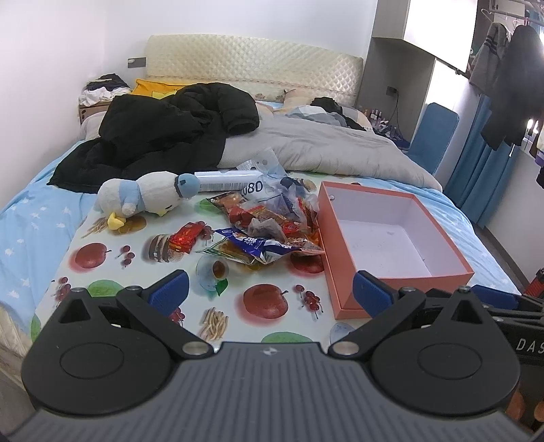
Question: For this image, is the blue-white packet at <258, 245> less than 200 millimeters away from the camera? Reply YES or NO.
Answer: NO.

Question: The black jacket at <160, 136> is less than 400 millimeters from camera, true? Reply YES or NO.
Answer: NO.

Question: What is the distance between the camera and the plush duck at <150, 196>? Tell me briefly.
Answer: Seen from the camera, the plush duck at <150, 196> lies at a depth of 556 millimeters.

